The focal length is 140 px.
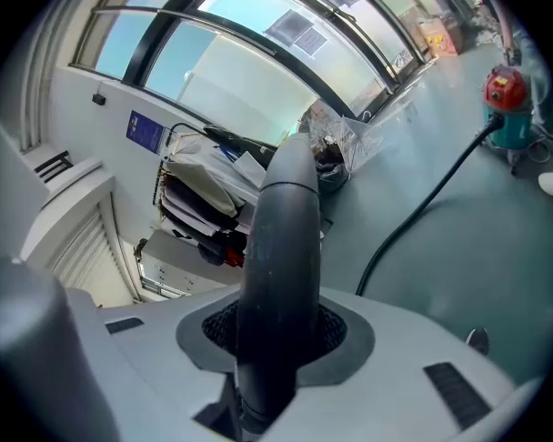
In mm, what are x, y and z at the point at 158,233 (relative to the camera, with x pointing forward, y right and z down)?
(1655, -1715, 186)

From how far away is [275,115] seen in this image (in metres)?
1.32

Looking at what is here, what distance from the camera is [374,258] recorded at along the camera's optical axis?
759 millimetres

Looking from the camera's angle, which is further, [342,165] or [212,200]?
[342,165]

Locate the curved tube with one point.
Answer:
(281, 262)

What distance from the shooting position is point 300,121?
1.39 meters

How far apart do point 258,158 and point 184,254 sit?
1.70 metres

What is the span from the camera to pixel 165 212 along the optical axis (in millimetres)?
1043

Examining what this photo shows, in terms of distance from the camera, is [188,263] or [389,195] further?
[188,263]

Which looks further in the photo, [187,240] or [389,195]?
[187,240]

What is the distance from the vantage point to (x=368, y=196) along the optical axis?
100.0cm

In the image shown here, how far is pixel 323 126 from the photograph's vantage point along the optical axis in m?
1.43

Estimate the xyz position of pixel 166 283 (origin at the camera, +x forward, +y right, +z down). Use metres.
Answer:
(1.781, -1.765, 1.015)

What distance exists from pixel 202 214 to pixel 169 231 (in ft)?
3.94

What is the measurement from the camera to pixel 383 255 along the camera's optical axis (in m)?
0.73

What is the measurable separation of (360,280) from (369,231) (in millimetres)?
351

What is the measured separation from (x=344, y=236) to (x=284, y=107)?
1.48 metres

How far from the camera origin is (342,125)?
106.8 cm
